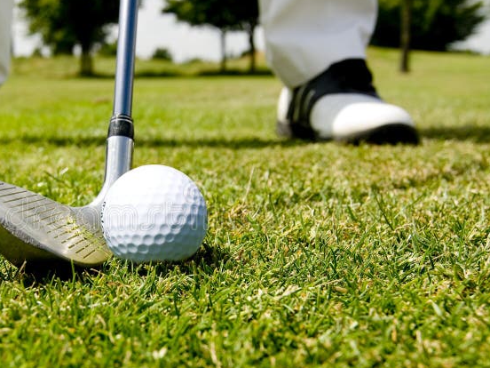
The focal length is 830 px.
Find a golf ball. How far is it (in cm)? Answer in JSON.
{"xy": [154, 215], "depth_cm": 34.0}
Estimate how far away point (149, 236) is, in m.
0.34
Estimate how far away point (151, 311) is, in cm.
31.1
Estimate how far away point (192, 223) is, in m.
0.34
